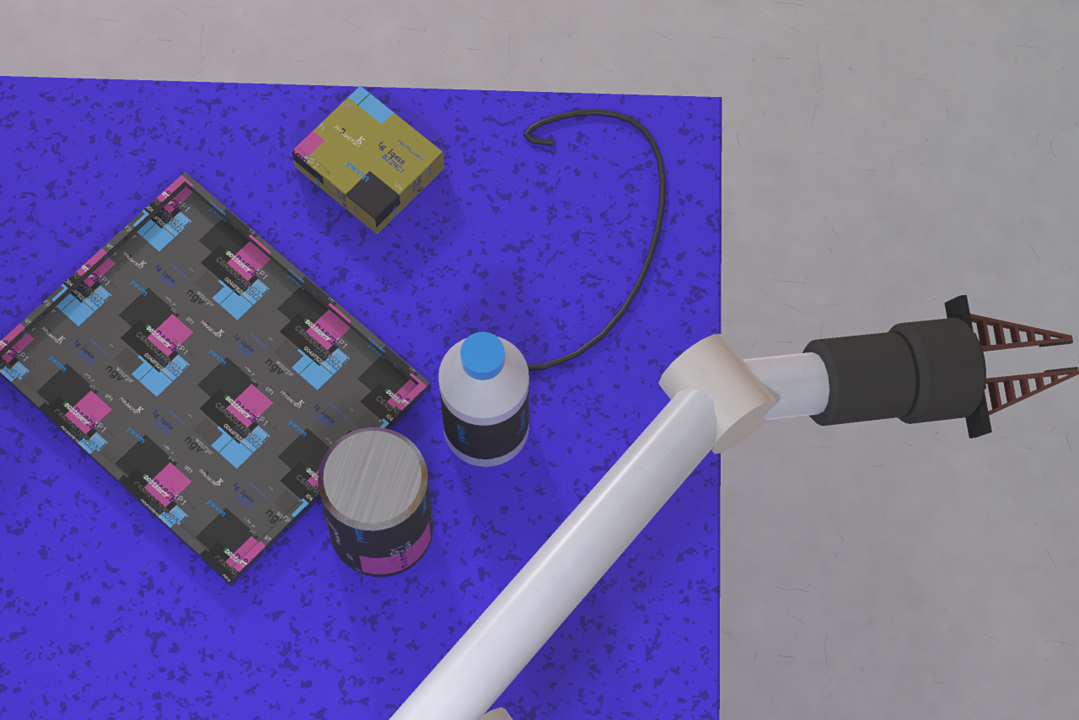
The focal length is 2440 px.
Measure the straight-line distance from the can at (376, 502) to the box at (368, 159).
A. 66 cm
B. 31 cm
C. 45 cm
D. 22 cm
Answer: B.
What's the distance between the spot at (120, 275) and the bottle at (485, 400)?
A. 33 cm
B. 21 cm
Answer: A.
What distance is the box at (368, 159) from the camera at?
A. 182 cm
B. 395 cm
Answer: A.
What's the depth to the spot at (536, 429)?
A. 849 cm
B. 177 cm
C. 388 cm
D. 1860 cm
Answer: B.
